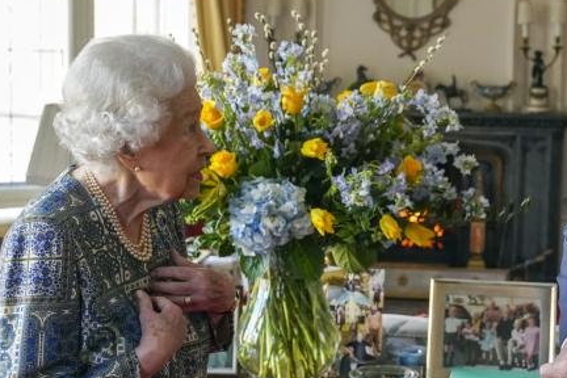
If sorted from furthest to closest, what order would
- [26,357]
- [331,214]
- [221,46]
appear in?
[221,46] → [331,214] → [26,357]

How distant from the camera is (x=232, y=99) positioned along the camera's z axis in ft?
7.41

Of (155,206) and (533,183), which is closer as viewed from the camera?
(155,206)

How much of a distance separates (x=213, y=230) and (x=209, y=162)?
0.69 feet

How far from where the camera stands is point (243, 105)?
7.40 ft

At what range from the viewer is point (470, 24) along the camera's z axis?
7.25 meters

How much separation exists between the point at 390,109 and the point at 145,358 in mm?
922

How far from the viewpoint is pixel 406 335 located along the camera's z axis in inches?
119

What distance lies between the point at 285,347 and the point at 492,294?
546 mm

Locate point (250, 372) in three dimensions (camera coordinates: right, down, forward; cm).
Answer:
(-8, 45, 248)

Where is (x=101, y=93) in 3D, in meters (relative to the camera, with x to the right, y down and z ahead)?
(-0.28, -0.15, 1.59)

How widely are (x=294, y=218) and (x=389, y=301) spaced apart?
15.3ft

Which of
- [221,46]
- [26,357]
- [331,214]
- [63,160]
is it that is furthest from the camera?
[221,46]

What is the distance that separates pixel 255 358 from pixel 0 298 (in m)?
0.96

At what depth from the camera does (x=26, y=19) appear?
723cm

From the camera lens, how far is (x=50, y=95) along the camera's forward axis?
7400 millimetres

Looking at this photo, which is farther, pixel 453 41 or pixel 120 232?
pixel 453 41

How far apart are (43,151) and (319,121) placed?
3.97m

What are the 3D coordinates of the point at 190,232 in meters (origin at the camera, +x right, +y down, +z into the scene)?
(-0.43, 0.21, 4.86)

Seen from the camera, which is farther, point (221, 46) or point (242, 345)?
point (221, 46)

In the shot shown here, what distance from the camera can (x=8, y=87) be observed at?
722 centimetres

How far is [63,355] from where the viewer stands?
5.13 ft

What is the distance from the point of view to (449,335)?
253 centimetres
